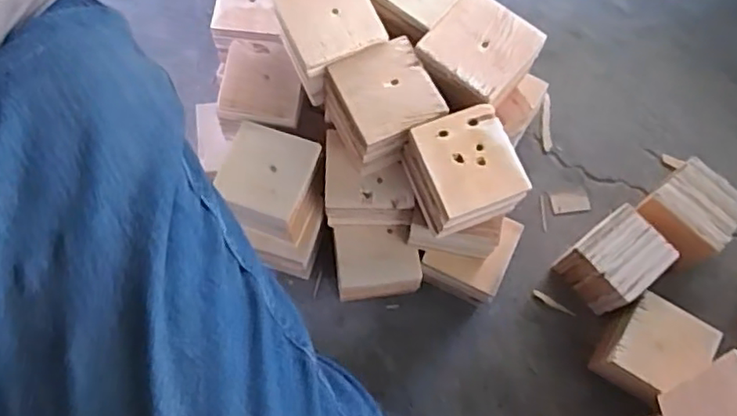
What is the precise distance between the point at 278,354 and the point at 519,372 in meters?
0.509

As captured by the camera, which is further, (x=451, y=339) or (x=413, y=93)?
(x=451, y=339)

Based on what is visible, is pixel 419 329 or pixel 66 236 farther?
pixel 419 329

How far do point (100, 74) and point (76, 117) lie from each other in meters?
0.032

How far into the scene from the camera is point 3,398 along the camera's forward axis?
10.01 inches

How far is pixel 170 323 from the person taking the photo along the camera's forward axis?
0.255 m

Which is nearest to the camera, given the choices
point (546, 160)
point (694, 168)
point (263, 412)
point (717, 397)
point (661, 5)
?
point (263, 412)

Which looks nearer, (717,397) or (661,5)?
(717,397)

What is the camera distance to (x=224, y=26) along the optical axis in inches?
27.29

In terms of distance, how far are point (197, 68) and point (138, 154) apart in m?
0.587

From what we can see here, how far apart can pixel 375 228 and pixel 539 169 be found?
25.8 centimetres

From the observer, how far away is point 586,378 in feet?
2.321

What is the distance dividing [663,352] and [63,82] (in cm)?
62.3

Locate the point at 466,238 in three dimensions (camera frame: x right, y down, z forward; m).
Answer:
(0.099, 0.031, 0.631)

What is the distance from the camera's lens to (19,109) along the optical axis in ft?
0.925

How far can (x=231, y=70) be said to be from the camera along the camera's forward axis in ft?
2.194

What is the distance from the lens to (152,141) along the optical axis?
30.1 centimetres

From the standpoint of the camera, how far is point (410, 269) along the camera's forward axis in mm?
682

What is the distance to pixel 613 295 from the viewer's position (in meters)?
0.679

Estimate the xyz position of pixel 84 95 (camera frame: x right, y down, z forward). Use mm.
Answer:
(-136, -53, 295)

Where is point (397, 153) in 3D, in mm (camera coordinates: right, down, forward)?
(28, -54, 616)

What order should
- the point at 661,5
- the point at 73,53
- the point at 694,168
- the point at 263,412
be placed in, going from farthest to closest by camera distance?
the point at 661,5
the point at 694,168
the point at 73,53
the point at 263,412

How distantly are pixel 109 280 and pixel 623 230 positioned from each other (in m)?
0.581
